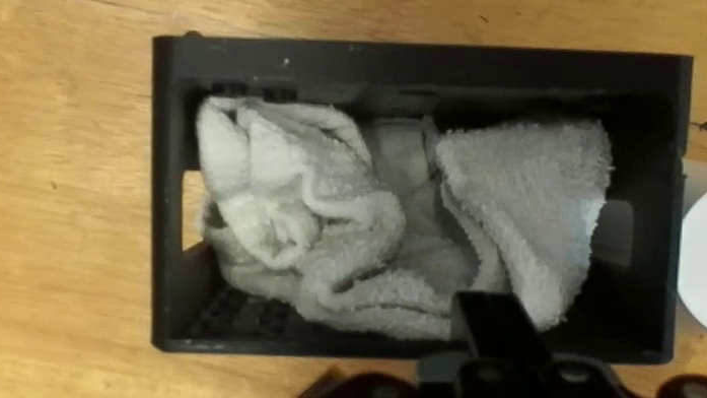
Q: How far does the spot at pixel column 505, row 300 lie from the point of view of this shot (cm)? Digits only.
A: 16.2
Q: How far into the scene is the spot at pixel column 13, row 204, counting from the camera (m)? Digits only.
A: 0.314
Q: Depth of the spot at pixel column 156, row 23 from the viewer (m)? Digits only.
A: 0.314
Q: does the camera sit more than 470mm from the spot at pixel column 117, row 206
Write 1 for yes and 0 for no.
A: 0
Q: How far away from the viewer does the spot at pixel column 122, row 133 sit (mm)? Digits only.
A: 315
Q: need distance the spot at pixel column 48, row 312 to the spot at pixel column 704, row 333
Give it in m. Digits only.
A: 0.286
